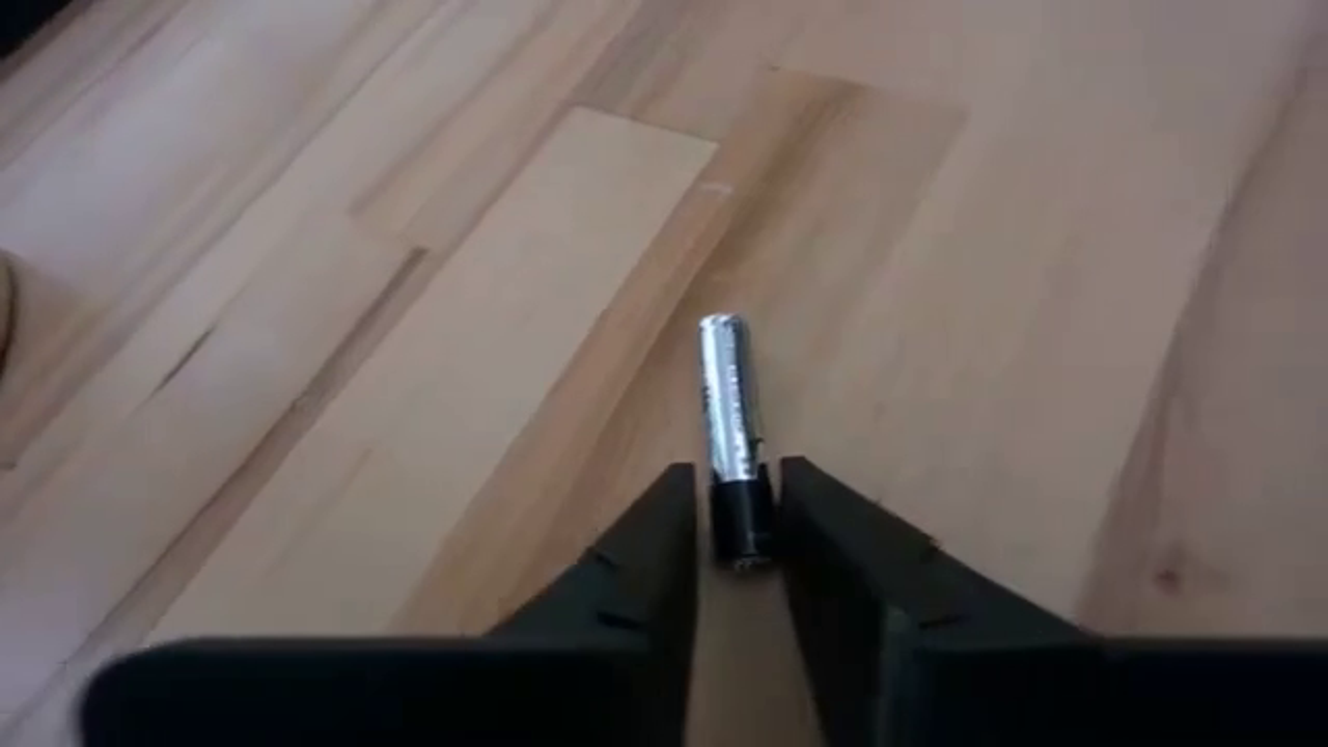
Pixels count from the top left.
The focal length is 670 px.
Tip to tip, the silvery-grey battery near <739, 478> measures about 46 millimetres.
The distance between the lens and the silvery-grey battery near <739, 478> is 111 millimetres.
